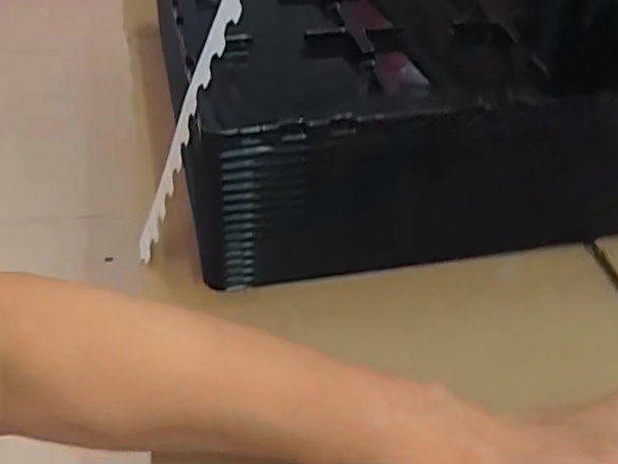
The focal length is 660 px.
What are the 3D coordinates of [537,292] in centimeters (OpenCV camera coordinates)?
(15.0, 4.0, 44.3)

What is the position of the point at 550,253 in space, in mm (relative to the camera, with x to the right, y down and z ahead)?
(169, 15, 471)

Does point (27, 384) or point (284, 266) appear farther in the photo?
point (284, 266)

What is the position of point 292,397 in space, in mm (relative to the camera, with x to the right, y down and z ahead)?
(-8, 74, 291)

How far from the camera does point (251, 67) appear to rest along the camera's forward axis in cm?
43.6

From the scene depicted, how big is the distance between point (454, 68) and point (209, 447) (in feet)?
0.977

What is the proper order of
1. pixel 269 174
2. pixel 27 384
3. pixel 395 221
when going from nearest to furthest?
1. pixel 27 384
2. pixel 269 174
3. pixel 395 221

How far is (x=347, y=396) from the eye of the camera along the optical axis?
29.0cm

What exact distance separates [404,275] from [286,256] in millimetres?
83

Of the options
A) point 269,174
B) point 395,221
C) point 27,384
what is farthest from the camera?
point 395,221

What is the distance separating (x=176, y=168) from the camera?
1.281ft

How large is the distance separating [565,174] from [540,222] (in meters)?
0.040

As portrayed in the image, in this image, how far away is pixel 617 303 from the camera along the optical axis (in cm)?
44.6

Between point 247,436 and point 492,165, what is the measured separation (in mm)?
221

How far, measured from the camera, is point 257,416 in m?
0.290

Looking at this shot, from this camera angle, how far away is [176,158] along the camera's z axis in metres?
0.391

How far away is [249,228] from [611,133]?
9.00 inches

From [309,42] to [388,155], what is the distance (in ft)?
0.328

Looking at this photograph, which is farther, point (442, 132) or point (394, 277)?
point (394, 277)

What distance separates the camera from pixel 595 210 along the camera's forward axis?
0.459 metres

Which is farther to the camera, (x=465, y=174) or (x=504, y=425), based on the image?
(x=465, y=174)

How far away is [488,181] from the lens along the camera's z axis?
1.354ft

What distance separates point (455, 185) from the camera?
0.411 m
